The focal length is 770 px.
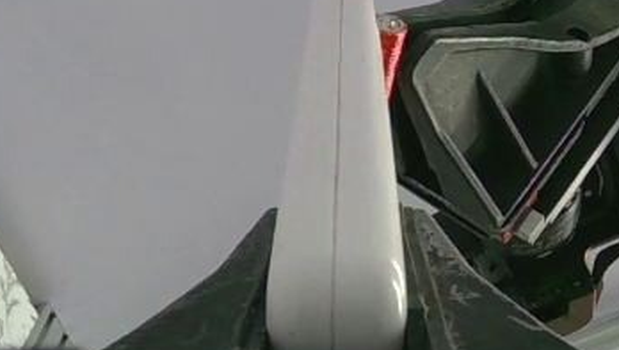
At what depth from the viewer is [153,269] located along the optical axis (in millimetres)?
871

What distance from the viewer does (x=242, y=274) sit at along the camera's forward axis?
10.5cm

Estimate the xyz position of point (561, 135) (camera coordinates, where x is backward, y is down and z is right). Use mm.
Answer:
(-245, -13, 83)

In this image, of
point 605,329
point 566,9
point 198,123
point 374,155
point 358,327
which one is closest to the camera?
point 358,327

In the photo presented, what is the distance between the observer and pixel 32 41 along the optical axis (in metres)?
0.773

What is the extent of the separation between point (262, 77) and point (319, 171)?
0.704 m

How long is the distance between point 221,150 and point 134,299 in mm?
202

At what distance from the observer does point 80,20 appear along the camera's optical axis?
30.28 inches

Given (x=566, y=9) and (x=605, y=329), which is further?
(x=605, y=329)

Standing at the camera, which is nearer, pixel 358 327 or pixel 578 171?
pixel 358 327

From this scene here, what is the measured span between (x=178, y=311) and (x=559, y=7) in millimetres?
213

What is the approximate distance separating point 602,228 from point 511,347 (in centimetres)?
30.6

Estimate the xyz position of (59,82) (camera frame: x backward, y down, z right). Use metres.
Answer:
(-0.789, -0.095, -0.252)

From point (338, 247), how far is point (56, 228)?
0.804 metres

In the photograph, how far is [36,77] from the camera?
0.786 metres

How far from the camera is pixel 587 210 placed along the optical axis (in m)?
0.356

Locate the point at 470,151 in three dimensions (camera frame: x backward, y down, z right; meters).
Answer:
(-0.225, -0.007, 0.048)

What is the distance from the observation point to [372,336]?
86 millimetres

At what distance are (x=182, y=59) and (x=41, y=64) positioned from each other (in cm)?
13.9

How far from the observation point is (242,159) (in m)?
0.833

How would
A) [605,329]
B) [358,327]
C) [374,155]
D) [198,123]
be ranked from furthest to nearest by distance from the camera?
[605,329], [198,123], [374,155], [358,327]

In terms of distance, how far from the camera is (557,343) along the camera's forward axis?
0.267 ft

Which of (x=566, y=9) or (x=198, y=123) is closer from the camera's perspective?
(x=566, y=9)
